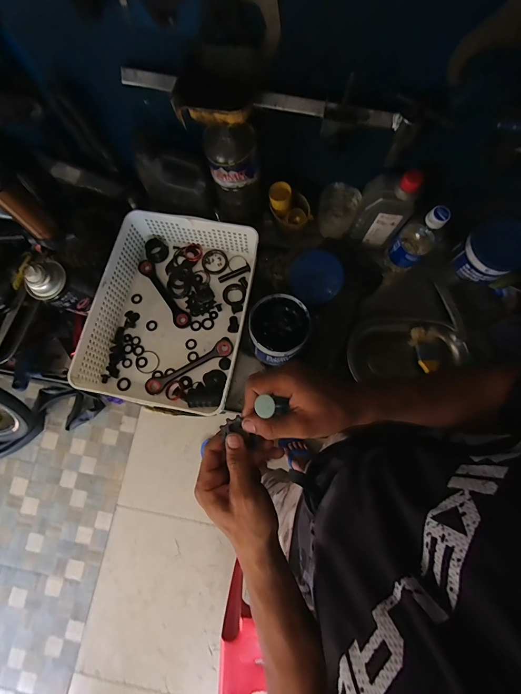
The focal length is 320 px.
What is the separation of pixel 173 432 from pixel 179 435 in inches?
1.11

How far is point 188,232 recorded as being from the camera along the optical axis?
1.948ft

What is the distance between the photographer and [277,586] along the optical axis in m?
0.32

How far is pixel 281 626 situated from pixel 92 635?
4.670ft

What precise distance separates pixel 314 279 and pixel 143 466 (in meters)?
1.17

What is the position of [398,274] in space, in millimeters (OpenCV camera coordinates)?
(272, -143, 627)

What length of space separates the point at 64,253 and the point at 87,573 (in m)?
1.38

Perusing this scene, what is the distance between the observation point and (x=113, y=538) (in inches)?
51.84

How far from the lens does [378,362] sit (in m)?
0.60

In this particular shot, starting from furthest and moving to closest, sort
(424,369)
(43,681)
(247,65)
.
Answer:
1. (43,681)
2. (424,369)
3. (247,65)

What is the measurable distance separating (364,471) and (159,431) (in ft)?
3.72

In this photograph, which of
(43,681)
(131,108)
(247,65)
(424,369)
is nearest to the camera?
(247,65)

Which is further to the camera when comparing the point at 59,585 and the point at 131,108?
the point at 59,585

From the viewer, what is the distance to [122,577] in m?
1.28

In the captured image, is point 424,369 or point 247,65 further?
point 424,369

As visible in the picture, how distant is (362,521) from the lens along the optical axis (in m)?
0.33

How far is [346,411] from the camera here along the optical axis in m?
0.32

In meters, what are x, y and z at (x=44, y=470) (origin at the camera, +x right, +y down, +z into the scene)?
(-0.945, 0.541, 1.391)

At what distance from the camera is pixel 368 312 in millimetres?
619

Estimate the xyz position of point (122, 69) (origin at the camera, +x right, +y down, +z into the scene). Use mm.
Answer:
(-179, -360, 411)

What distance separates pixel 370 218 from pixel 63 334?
607 millimetres

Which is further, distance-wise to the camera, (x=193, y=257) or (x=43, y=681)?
(x=43, y=681)

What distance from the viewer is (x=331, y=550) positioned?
1.153 feet
